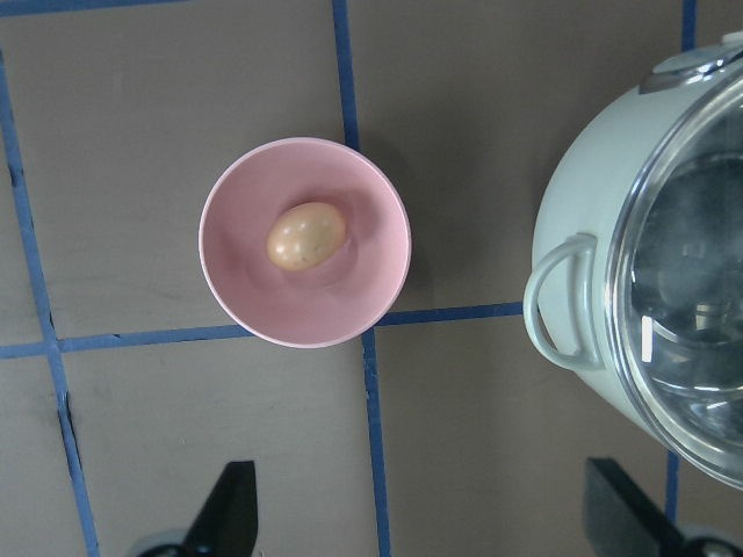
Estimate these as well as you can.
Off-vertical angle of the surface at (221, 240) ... 31 degrees
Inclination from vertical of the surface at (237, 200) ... 35 degrees
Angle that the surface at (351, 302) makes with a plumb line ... 28 degrees
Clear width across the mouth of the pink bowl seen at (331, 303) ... 12.7 centimeters
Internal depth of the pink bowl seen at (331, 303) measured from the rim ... 4.8 centimeters
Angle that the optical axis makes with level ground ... 79 degrees
